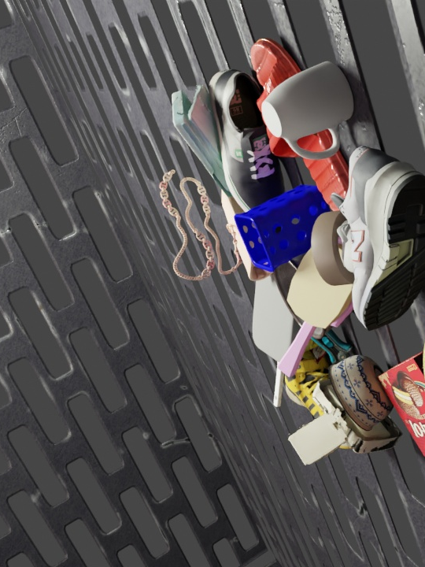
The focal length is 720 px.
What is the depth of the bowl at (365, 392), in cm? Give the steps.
Edge pixels: (345, 358), (379, 423)
Actual size ≈ 11.2 cm
Apparent size = √((379 - 345)² + (423 - 358)²) = 73 px
Depth = focal length · actual size / apparent size = 720 · 11.2 / 73 = 110.5 cm
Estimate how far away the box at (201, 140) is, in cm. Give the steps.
Edge pixels: (200, 85), (226, 193)
Actual size ≈ 17.0 cm
Apparent size = √((226 - 200)² + (193 - 85)²) = 111 px
Depth = focal length · actual size / apparent size = 720 · 17.0 / 111 = 110.3 cm
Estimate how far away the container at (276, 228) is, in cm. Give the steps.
Edge pixels: (245, 248), (330, 208)
Actual size ≈ 13.3 cm
Apparent size = √((330 - 245)² + (248 - 208)²) = 94 px
Depth = focal length · actual size / apparent size = 720 · 13.3 / 94 = 101.9 cm
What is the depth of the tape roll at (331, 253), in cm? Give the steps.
Edge pixels: (326, 212), (336, 285)
Actual size ≈ 9.3 cm
Apparent size = √((336 - 326)² + (285 - 212)²) = 74 px
Depth = focal length · actual size / apparent size = 720 · 9.3 / 74 = 90.5 cm
